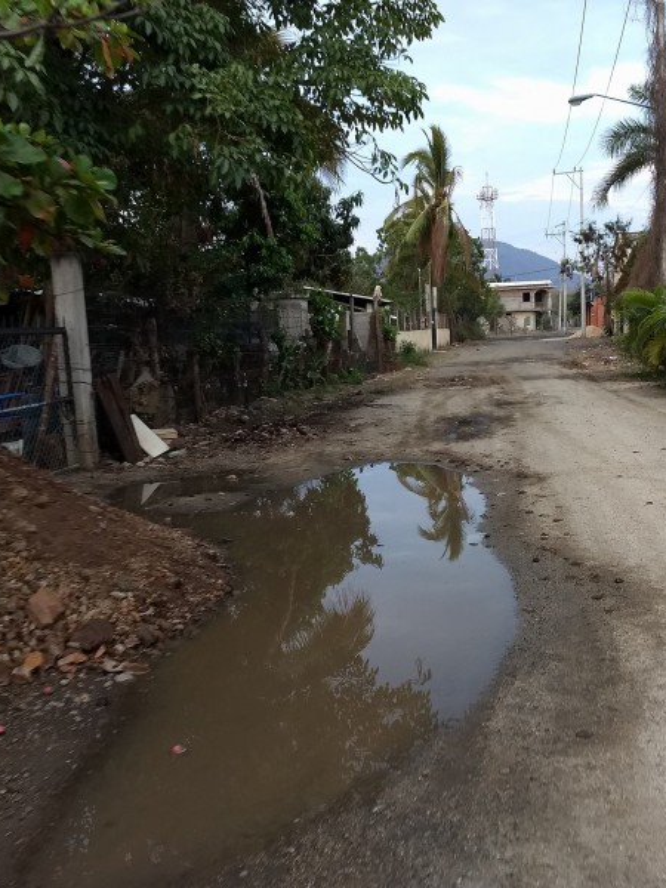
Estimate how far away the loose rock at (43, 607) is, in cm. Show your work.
Edges: (45, 586), (45, 627)
True size ≈ 22.0 cm
Apparent size = 627 - 586 = 41 px
Focal length ≈ 850 px
Distance = focal length * true size / apparent size = 850 * 22.0 / 41 = 456.1 cm
